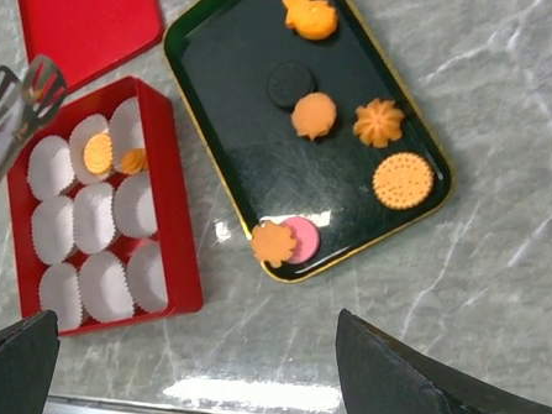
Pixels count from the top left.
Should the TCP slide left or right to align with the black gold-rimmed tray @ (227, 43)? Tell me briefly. Easy: right.
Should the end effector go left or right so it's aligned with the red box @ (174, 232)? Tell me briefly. The red box @ (174, 232)? left.
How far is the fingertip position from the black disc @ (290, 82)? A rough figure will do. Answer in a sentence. I estimate 0.38 meters.
